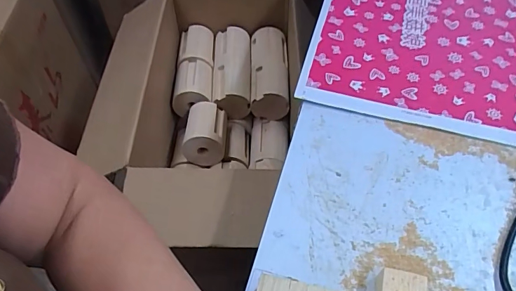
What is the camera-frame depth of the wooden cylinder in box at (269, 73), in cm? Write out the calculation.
Edges: (269, 26), (269, 120)
Physical size parallel to the image plane ≈ 20.1 cm
Size in the image = 120 - 26 = 94 px
Focal length ≈ 400 px
Depth = focal length * physical size / size in the image = 400 * 20.1 / 94 = 85.5 cm
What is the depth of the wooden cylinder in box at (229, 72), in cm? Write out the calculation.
Edges: (233, 25), (231, 119)
Physical size parallel to the image plane ≈ 19.8 cm
Size in the image = sqrt((233 - 231)^2 + (119 - 25)^2) = 94 px
Depth = focal length * physical size / size in the image = 400 * 19.8 / 94 = 84.3 cm
